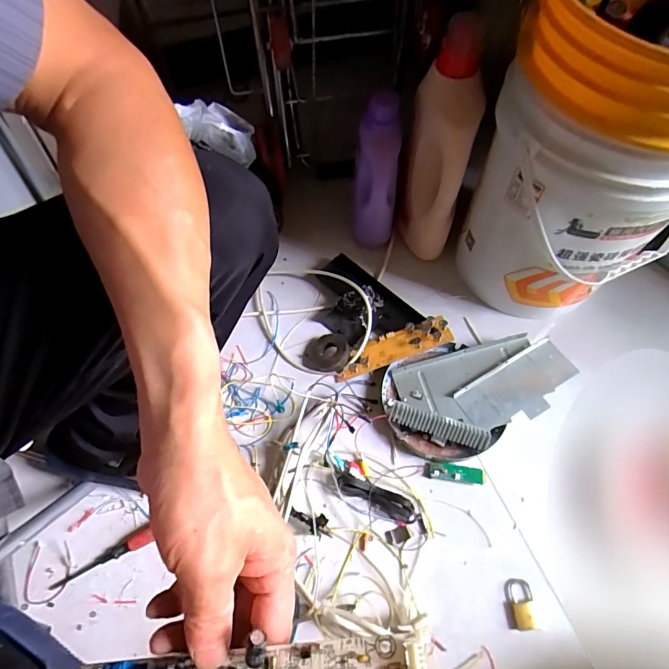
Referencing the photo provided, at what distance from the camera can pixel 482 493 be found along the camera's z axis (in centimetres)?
65.7

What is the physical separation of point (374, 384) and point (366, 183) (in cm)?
36.6

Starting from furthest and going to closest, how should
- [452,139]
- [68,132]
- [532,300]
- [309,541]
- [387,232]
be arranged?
[387,232] > [532,300] > [452,139] > [309,541] > [68,132]

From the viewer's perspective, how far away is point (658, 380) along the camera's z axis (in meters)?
0.840

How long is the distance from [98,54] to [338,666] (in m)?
0.354

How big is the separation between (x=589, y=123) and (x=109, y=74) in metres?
0.484

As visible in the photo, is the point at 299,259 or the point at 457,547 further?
the point at 299,259

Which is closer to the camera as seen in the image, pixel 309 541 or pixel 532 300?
pixel 309 541

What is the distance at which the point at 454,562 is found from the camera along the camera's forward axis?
61.8 centimetres

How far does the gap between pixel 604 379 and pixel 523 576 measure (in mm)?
436

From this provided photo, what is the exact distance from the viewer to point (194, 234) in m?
0.266

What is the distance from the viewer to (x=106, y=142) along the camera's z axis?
9.73 inches

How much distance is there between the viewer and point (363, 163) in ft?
2.530

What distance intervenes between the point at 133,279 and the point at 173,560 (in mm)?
151

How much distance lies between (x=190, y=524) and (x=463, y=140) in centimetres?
66.8

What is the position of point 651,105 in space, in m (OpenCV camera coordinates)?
(0.305, -0.220, 0.430)

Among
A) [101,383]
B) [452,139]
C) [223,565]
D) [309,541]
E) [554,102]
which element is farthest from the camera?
[452,139]

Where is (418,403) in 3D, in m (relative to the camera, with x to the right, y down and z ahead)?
(0.138, 0.115, 0.718)

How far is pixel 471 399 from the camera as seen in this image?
704mm

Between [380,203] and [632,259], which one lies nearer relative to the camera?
[632,259]

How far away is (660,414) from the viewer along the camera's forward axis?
0.823m

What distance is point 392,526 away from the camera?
0.634 meters

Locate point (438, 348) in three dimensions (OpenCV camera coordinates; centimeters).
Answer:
(18.0, 2.4, 76.1)
